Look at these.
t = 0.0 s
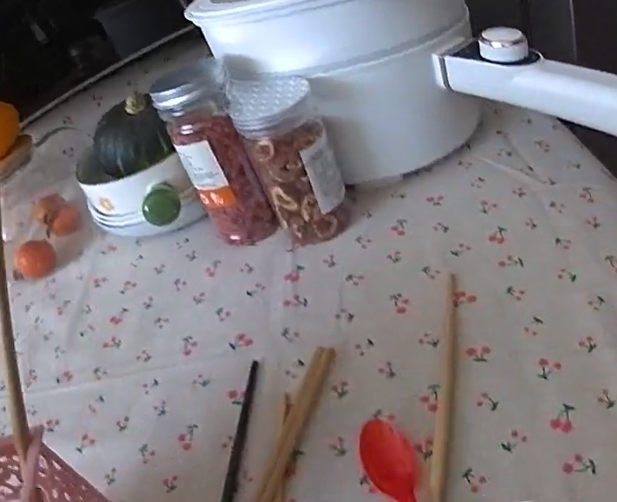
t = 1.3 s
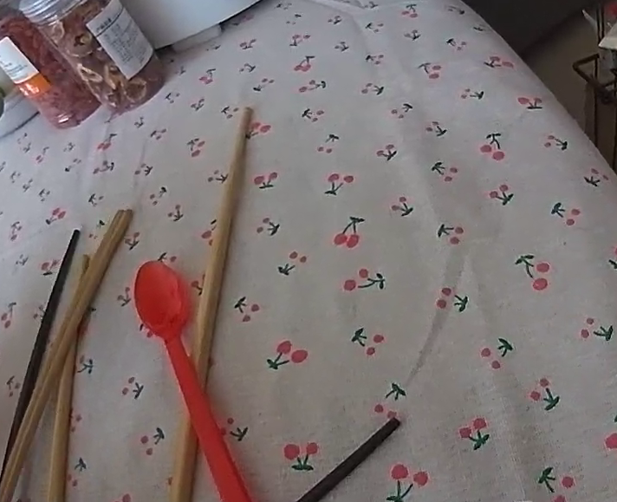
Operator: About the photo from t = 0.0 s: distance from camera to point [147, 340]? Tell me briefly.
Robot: I'd say 382 mm.
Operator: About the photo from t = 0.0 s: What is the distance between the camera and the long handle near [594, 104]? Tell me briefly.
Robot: About 295 mm.
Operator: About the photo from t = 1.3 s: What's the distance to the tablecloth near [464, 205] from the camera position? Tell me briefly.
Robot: Roughly 236 mm.
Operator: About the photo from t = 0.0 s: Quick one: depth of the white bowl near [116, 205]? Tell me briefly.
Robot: Its depth is about 446 mm.
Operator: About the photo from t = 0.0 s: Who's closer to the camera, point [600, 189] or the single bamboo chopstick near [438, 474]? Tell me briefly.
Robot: The closer one is the single bamboo chopstick near [438, 474].
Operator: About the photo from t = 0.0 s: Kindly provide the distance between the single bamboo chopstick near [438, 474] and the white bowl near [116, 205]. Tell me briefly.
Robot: About 346 mm, straight-line.
